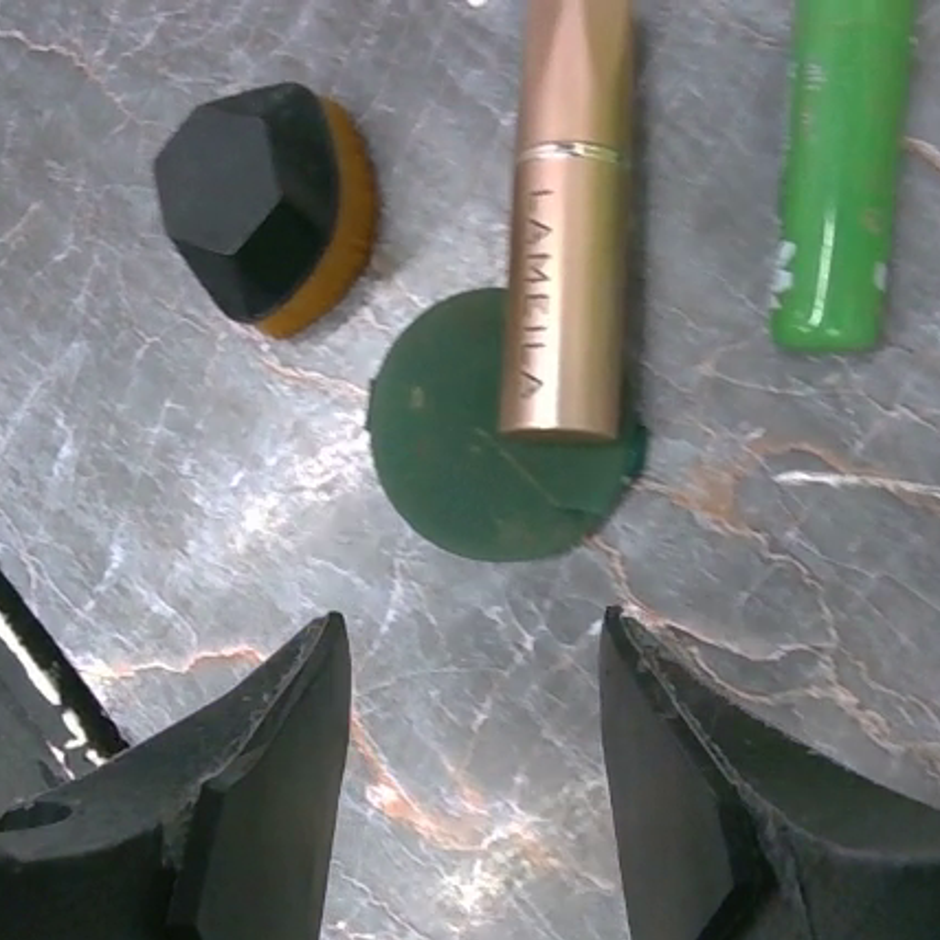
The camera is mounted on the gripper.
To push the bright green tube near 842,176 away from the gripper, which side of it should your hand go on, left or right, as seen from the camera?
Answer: left
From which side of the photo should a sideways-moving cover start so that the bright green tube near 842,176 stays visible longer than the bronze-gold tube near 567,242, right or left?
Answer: left
